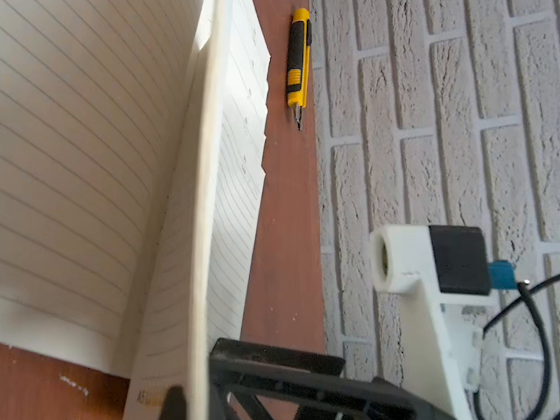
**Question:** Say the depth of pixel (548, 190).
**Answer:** 22.4in

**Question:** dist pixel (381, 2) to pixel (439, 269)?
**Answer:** 20.9in

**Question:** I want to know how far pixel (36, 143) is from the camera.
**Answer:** 5.3in

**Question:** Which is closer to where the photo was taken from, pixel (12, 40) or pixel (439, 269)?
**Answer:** pixel (12, 40)

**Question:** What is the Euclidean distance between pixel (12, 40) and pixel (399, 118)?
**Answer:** 22.1in

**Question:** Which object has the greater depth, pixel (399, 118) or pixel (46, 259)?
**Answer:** pixel (399, 118)

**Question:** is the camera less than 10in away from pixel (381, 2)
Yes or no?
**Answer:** no

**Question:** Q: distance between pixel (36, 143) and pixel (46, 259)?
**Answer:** 1.6in

